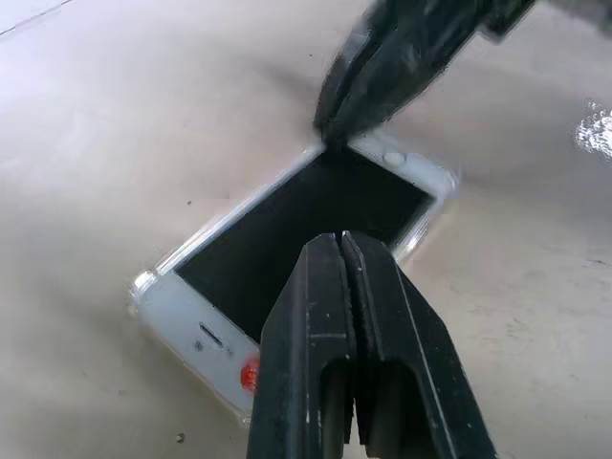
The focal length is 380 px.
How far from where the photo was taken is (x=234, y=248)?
12.3 cm

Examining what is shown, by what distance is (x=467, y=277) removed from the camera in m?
0.124

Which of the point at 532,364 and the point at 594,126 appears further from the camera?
the point at 594,126

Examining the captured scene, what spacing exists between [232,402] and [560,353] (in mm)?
95

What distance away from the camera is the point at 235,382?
3.85 inches

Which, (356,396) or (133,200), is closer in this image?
(356,396)

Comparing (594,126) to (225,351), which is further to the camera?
(594,126)

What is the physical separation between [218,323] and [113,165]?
84 millimetres

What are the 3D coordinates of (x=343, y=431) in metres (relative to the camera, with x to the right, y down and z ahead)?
(0.006, 0.033, 0.061)

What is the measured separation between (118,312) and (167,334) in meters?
0.020

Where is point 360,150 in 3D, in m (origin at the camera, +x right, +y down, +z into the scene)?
(0.022, -0.032, 0.149)

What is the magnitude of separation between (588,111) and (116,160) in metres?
0.215

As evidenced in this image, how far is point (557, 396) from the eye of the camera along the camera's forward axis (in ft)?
0.337

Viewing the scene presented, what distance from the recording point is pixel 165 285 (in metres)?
0.113

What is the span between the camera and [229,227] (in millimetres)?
128

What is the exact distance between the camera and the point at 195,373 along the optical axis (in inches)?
3.91

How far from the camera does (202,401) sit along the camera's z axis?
9.9 centimetres

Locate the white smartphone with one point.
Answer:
(287,259)
